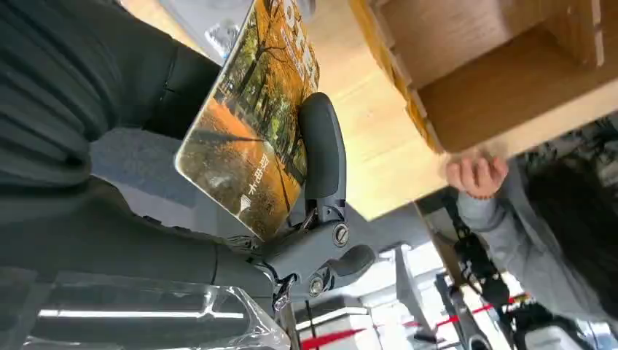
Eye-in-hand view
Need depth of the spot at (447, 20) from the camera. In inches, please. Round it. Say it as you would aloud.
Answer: Eight inches.
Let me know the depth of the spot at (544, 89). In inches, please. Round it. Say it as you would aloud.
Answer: Eight inches.
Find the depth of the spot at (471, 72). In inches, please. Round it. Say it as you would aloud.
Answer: Nine inches.
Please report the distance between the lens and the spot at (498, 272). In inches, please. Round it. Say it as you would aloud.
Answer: Sixty-four inches.
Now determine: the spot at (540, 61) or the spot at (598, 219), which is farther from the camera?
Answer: The spot at (598, 219).
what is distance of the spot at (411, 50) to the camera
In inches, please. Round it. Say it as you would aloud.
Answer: Nine inches.
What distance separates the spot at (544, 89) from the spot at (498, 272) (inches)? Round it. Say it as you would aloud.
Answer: Sixty-eight inches.
